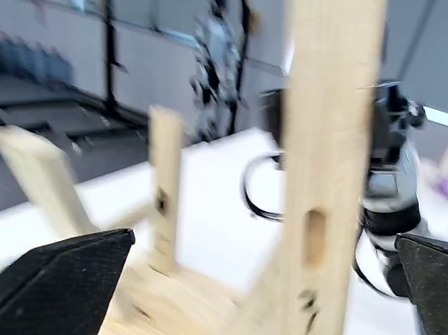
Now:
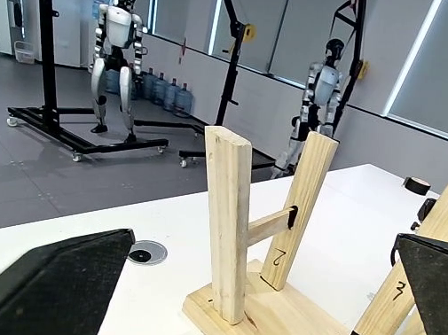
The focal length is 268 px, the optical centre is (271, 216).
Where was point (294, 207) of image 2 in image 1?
[162, 193]
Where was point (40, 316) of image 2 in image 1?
on the gripper
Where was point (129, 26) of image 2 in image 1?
out of view
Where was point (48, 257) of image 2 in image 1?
on the gripper
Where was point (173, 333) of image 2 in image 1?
out of view
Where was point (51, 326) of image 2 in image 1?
on the gripper
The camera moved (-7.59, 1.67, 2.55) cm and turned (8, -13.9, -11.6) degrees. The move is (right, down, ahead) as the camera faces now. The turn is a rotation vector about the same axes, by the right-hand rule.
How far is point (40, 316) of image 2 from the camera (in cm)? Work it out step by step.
In image 1: it moves with the camera, so can't triangulate
Depth ≈ 5.8 cm
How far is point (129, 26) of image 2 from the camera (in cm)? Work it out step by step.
In image 1: out of view, so can't triangulate
Depth ≈ 223.2 cm
